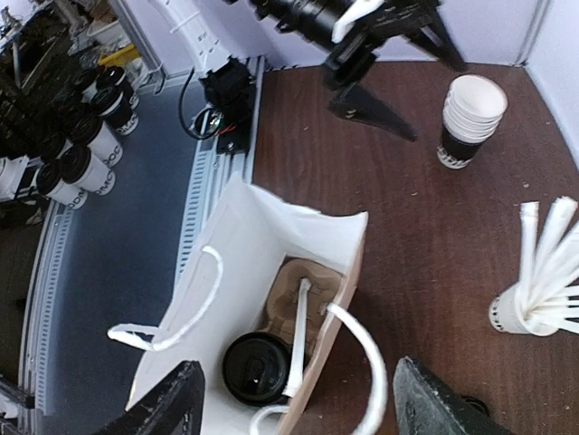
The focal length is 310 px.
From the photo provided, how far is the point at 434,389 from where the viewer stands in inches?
2.70

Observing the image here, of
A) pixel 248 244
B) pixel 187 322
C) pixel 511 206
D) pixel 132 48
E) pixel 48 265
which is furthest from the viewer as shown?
pixel 132 48

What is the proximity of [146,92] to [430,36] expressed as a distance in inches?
30.04

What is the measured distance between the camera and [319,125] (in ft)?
1.942

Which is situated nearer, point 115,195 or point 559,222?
point 559,222

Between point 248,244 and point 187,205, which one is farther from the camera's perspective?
point 187,205

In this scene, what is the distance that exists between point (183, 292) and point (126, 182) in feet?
1.671

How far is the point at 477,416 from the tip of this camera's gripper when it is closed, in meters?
0.058

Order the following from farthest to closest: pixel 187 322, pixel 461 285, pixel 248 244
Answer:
pixel 461 285
pixel 248 244
pixel 187 322

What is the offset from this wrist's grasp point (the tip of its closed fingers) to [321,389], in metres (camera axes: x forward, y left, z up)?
(0.304, -0.039, -0.197)

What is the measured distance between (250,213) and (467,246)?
365 millimetres

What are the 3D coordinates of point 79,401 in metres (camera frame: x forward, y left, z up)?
(0.422, 0.421, -0.363)

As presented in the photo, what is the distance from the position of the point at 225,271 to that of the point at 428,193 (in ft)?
1.245

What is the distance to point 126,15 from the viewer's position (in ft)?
1.791

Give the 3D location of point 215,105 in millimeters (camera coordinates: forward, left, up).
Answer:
(550, 149, 210)

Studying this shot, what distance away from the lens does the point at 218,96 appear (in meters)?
0.515

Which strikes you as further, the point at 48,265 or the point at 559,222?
the point at 48,265

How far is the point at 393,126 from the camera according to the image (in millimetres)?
244

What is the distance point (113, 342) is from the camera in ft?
1.529

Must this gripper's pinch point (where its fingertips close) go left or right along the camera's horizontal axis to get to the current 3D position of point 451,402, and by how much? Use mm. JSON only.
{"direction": "right", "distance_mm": 39}

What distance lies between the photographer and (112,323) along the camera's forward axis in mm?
483

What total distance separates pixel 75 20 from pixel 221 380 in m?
1.403

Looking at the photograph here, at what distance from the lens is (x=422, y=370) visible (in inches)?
3.11

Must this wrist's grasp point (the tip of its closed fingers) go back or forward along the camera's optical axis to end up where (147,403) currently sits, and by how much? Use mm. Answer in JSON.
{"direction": "back", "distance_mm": 29}

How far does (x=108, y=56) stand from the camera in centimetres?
77.0

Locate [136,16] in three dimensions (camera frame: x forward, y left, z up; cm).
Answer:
(56.8, 38.2, 48.0)

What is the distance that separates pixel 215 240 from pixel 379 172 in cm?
37.1
